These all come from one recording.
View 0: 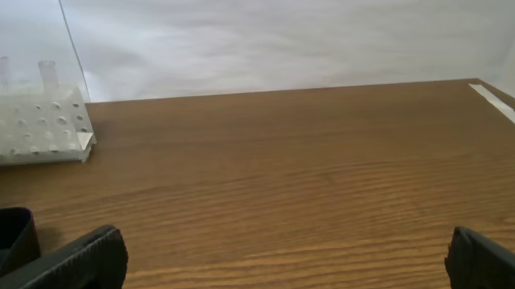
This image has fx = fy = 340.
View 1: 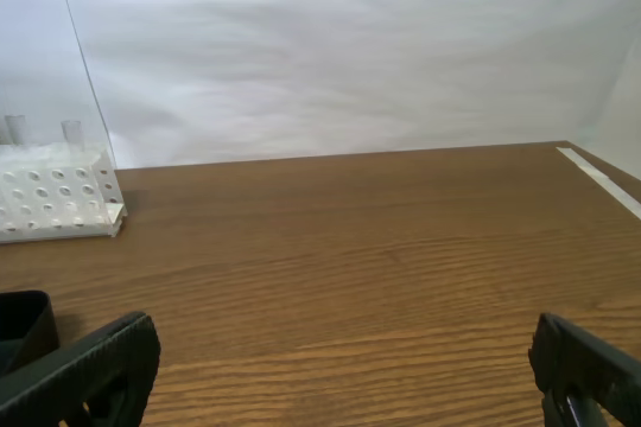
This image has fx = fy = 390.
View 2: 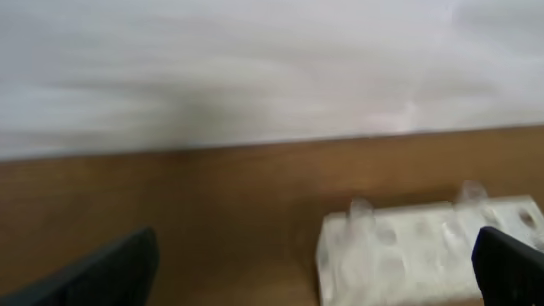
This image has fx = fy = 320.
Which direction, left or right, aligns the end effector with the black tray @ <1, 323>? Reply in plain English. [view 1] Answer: Confirmed: left.
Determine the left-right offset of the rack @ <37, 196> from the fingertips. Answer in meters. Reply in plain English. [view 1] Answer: Something like 0.340m left.
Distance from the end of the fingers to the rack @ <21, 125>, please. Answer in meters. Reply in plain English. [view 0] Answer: approx 0.443m
